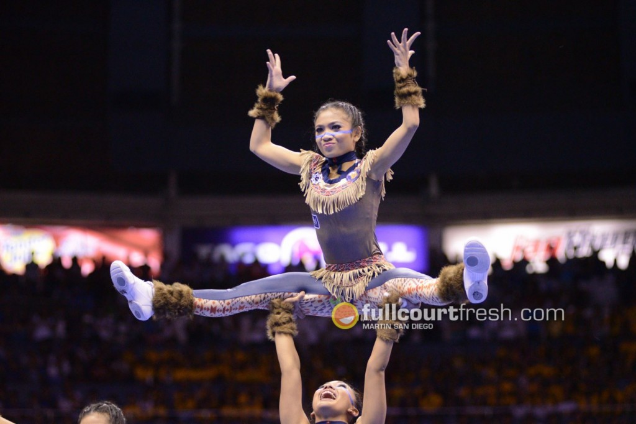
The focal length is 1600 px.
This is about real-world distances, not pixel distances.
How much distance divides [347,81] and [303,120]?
2597mm

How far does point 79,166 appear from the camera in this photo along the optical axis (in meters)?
26.3

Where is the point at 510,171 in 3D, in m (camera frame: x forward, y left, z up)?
(23.78, -2.87, 0.60)

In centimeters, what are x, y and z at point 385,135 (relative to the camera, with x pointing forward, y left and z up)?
(2262, -95, 108)

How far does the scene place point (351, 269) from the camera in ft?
25.8

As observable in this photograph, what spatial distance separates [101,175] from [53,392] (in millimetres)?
8761

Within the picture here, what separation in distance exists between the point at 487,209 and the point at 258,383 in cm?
959

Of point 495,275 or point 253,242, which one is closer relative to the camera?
point 495,275

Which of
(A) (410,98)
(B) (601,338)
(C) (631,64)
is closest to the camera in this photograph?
(A) (410,98)

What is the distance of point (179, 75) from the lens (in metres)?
26.4

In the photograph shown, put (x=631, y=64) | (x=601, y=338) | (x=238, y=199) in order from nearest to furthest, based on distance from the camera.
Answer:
(x=601, y=338), (x=631, y=64), (x=238, y=199)

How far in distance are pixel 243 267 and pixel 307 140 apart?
6.75ft

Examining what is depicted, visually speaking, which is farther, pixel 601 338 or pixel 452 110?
pixel 452 110

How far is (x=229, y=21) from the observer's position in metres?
26.5

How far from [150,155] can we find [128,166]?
37cm

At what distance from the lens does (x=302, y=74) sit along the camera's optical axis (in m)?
26.3

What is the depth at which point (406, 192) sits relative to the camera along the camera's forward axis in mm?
27547

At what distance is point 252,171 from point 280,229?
291 cm

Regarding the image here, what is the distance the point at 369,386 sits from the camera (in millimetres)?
7465

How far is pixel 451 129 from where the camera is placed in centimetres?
2334

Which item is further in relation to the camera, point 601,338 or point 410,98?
point 601,338

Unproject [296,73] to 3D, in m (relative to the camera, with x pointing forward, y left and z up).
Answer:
(26.27, 0.35, 2.27)

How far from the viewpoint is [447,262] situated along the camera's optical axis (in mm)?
23125
